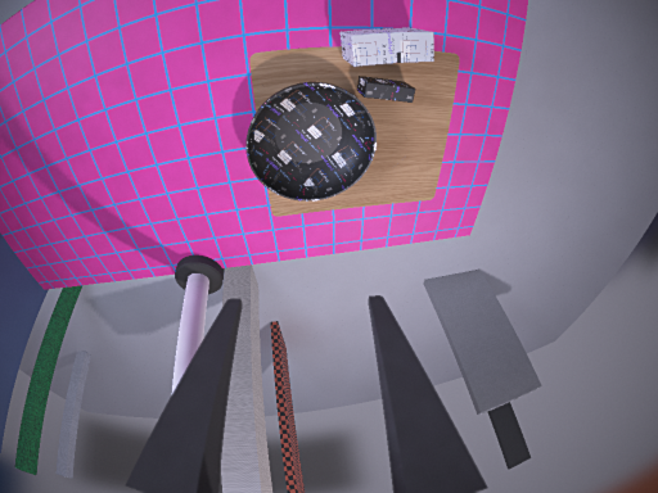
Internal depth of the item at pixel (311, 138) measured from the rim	0.042 metres
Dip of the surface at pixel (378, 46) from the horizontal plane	0°
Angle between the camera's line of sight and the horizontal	45°
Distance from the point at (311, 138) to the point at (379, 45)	0.154 metres
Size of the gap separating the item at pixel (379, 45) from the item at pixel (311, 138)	0.029 metres
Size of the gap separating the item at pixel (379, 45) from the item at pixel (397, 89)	0.025 metres
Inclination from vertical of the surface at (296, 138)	90°
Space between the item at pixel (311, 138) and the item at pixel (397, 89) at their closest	0.007 metres
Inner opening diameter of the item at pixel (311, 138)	0.151 metres
